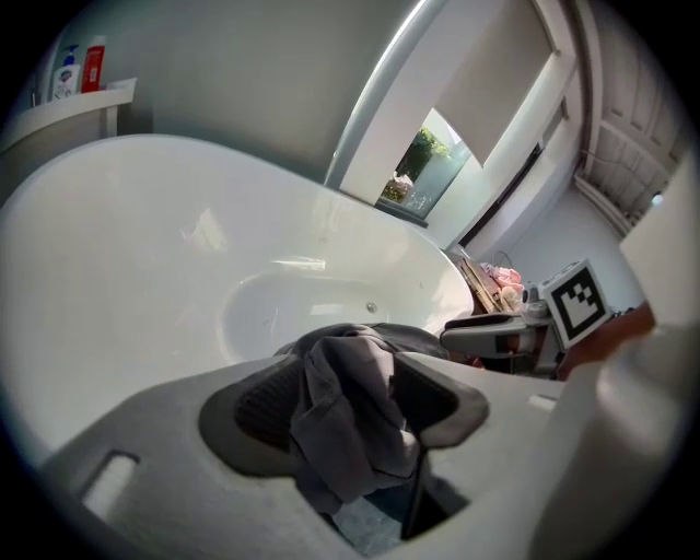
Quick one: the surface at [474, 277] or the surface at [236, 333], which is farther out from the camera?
surface at [474, 277]

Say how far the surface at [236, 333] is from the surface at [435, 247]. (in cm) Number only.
98.3

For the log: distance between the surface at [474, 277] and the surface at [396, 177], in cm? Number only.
83.3

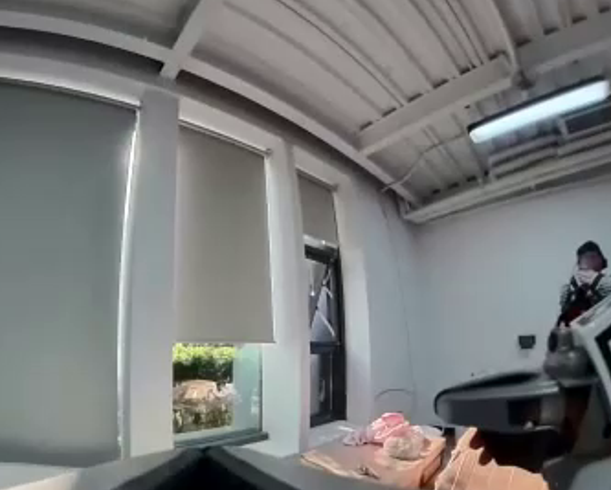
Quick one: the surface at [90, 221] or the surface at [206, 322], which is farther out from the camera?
surface at [206, 322]

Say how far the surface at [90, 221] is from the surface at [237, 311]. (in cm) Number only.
97.0

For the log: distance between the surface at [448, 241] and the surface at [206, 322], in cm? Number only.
309.3

